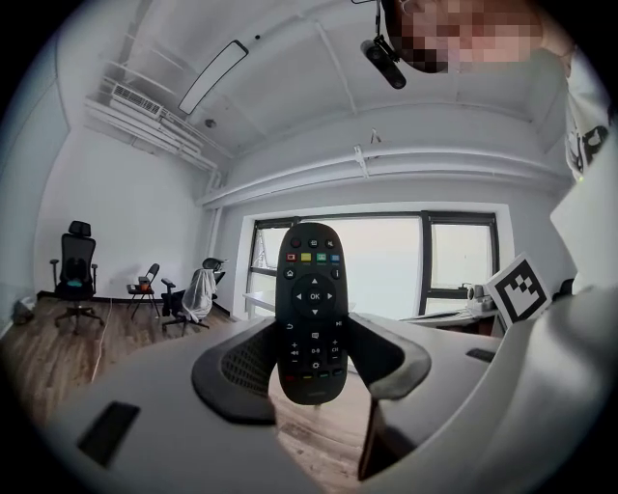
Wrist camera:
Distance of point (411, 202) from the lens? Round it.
Maybe 123 cm.
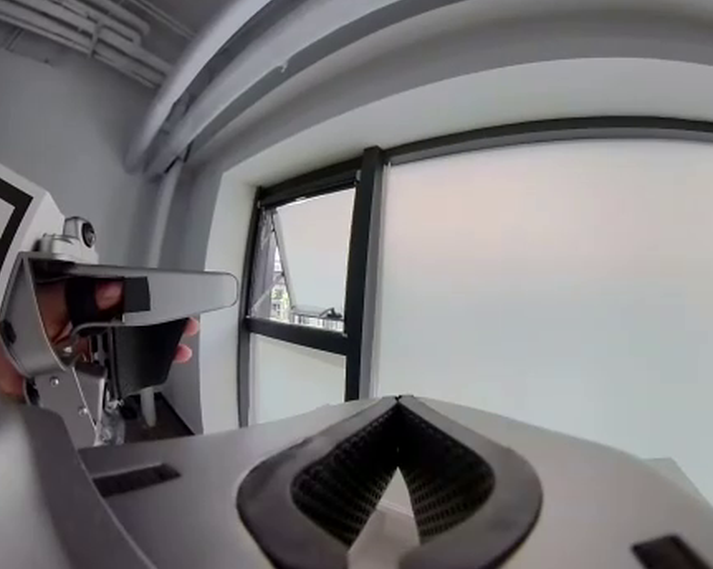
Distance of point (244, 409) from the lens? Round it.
Maybe 150 cm.
